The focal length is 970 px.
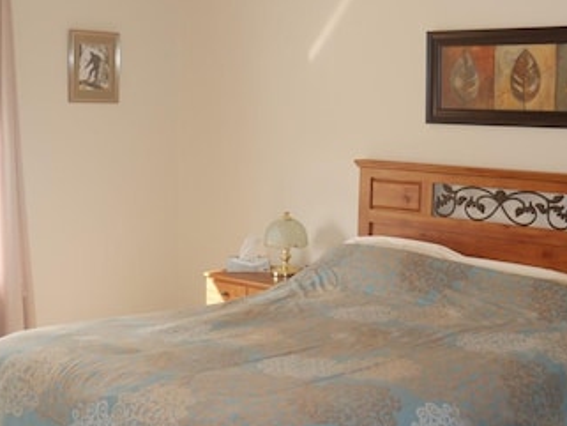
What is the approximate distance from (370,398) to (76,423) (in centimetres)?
85

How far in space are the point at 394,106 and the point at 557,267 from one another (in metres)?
1.23

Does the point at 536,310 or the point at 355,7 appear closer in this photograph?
the point at 536,310

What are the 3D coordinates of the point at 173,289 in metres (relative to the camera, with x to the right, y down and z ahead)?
(-0.67, 0.47, 6.12)

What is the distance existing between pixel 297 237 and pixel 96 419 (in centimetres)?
225

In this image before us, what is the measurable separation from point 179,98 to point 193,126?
21cm

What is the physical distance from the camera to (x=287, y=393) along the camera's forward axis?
2751 mm

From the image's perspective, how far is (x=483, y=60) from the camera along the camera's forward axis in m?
4.34

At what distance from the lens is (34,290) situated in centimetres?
541

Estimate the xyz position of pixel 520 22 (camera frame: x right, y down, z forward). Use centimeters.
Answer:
(106, -86, 422)

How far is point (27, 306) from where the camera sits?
17.1 feet

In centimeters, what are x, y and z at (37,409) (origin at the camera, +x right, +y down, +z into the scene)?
(-74, 59, 305)

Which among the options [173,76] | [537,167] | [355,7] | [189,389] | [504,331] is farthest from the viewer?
[173,76]

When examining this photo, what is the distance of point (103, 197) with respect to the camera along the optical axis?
568 cm

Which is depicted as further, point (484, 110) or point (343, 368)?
point (484, 110)

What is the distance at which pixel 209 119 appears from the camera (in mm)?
5811

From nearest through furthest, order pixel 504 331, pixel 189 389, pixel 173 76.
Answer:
pixel 189 389
pixel 504 331
pixel 173 76

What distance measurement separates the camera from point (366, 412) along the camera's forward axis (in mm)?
2674

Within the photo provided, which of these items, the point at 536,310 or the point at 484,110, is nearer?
the point at 536,310

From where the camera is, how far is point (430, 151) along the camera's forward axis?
4624 millimetres

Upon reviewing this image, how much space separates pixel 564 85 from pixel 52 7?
2827 millimetres

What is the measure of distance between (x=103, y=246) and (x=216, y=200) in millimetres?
695

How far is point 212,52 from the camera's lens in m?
5.75
